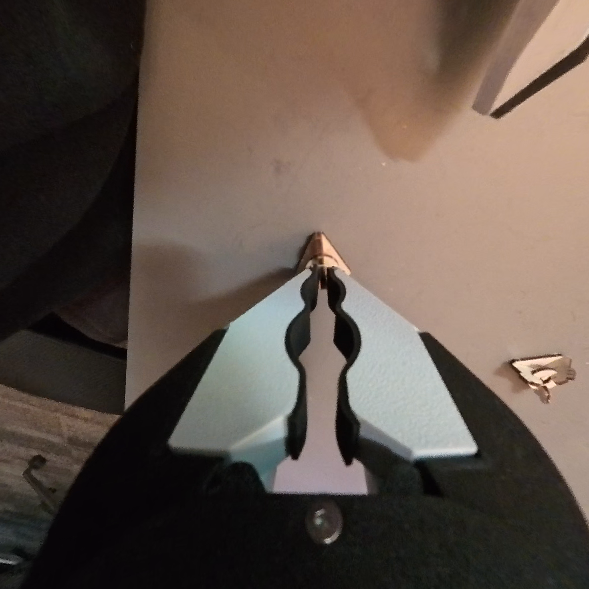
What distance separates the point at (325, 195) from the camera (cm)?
Close to 15.2 cm.

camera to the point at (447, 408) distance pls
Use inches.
Close to 2.7 in.

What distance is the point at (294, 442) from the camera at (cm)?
The camera is 7.3 cm from the point at (294, 442).

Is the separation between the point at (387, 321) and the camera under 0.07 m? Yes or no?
No.

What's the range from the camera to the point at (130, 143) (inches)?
Depth: 6.1 in.

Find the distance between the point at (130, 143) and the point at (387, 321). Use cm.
Straight line: 14.0 cm.

